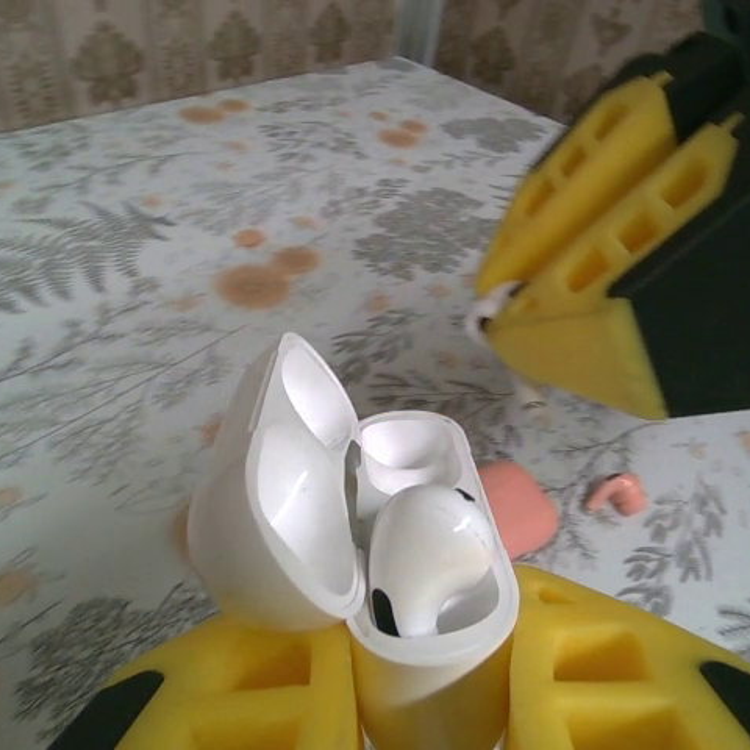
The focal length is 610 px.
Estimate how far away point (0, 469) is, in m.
0.258
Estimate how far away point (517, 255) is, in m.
0.149
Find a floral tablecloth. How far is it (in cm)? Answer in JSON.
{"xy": [102, 313], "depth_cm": 33.9}
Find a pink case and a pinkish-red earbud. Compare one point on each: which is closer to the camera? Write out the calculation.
Pink case: pixel (517, 503), depth ≈ 26.6 cm
Pinkish-red earbud: pixel (614, 494), depth ≈ 29.8 cm
Comparison: 26.6 < 29.8
Closer to the camera: pink case
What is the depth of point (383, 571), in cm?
7.1
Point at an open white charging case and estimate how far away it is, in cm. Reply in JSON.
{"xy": [430, 625], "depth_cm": 7.1}
